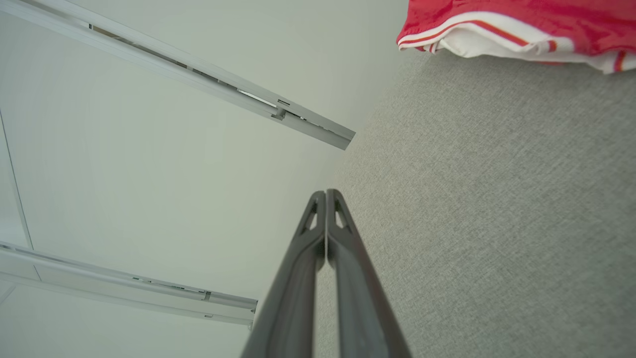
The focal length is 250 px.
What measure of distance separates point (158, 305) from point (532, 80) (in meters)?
1.52

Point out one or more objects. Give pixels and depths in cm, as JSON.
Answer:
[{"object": "garment", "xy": [521, 24], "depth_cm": 14.0}]

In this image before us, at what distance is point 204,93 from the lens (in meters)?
0.69

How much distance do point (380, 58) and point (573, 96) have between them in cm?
57.7

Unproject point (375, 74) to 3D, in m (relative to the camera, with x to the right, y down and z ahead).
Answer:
(0.162, -0.286, 0.670)

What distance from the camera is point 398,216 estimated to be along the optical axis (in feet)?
0.79

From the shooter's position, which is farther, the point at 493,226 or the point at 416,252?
the point at 416,252

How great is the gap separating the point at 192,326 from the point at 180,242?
0.47m

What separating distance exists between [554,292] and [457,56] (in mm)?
224

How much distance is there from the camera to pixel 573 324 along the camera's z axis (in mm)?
111

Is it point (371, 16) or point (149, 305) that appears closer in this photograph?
point (371, 16)

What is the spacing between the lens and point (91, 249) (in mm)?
1033

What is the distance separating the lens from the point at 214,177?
33.81 inches

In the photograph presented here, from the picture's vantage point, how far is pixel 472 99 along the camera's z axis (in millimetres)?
208

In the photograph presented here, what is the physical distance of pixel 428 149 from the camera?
0.24 meters

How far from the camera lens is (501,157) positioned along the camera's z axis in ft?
0.55

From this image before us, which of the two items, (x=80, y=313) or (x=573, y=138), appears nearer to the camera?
(x=573, y=138)

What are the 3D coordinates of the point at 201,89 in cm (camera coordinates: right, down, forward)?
(-32.4, -25.1, 68.5)
